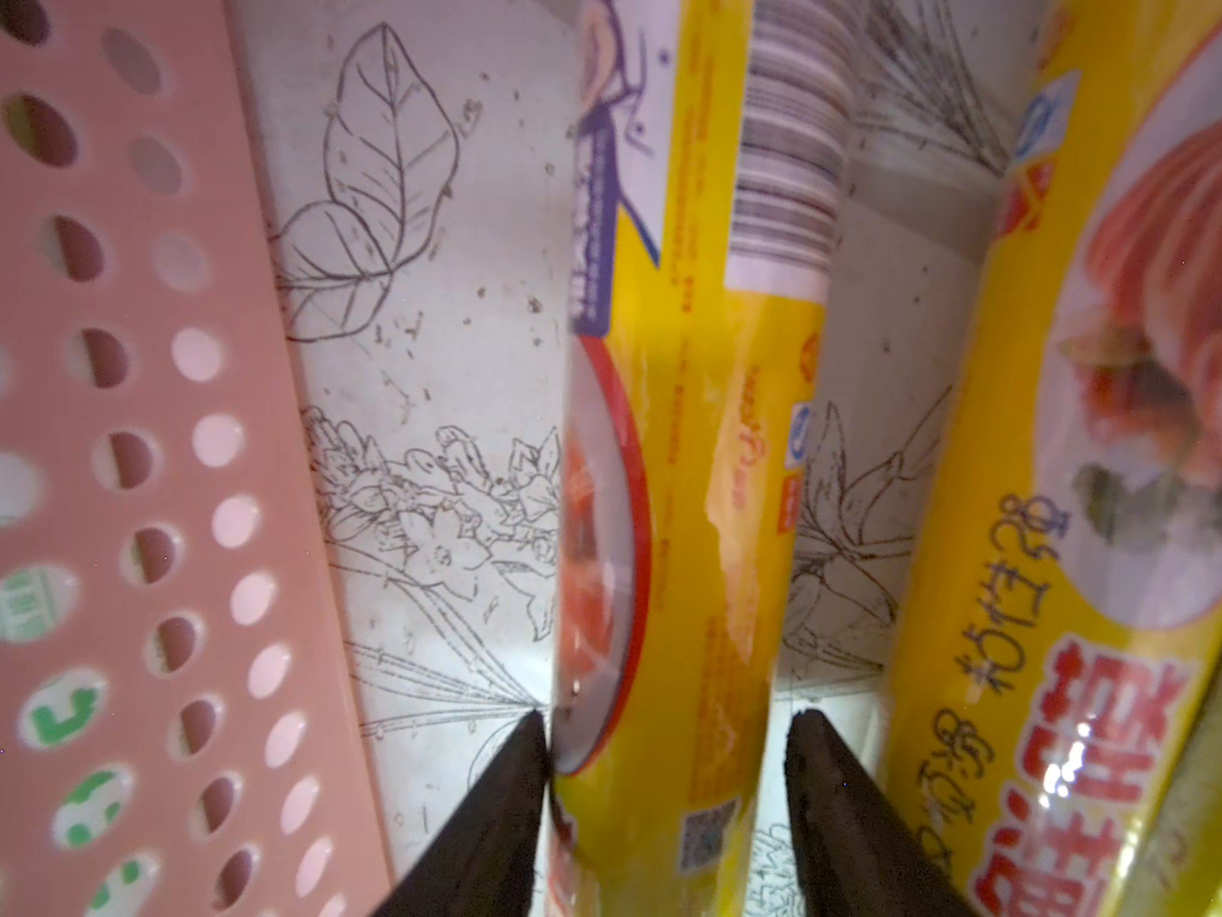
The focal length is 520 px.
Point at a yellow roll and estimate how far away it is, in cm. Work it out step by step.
Position in the image: (665, 476)
Opposite edges: (565, 451), (803, 462)
Size in pixels = √((803 − 565)² + (462 − 451)²) = 238 px
Real size ≈ 3.4 cm
Distance = focal length × real size ÷ size in pixels = 520 × 3.4 ÷ 238 = 7.4 cm
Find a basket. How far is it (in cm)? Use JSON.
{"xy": [248, 301], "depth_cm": 10.2}
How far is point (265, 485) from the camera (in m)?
0.10
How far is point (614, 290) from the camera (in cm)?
6.6
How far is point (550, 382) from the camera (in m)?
0.11
